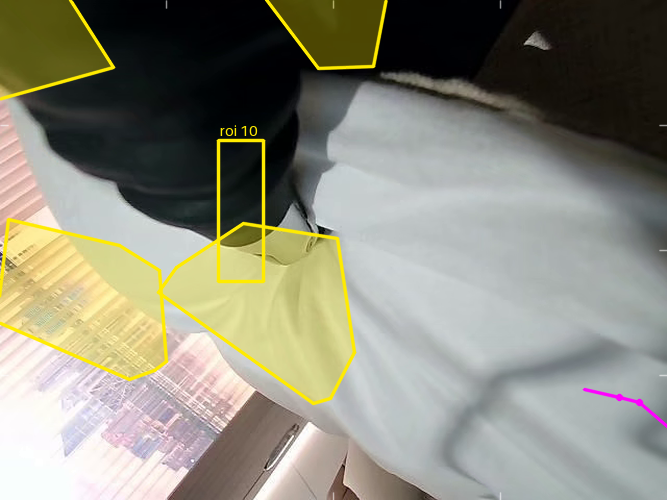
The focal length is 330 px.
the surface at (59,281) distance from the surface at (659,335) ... 108.3 cm
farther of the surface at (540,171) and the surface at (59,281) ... The surface at (59,281)
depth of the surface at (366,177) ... 7.5 cm
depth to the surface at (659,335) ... 6.0 cm
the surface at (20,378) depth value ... 82.2 cm
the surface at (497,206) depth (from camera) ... 6.8 cm
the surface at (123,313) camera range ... 93.0 cm
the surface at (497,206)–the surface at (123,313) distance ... 105.1 cm
